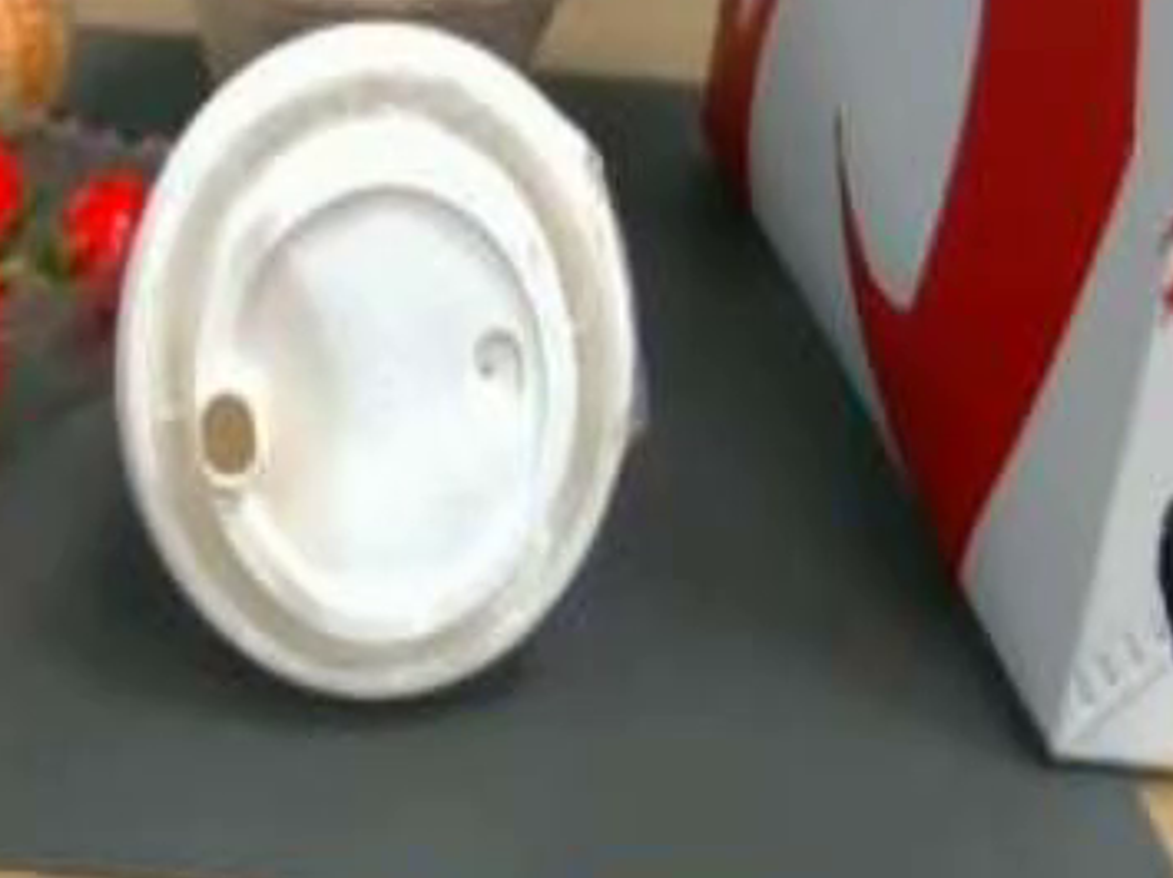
Tell me the width of the lid located at [376, 352] in the real world. Give it in millimetres. Reply in plain English.
96 mm or so.
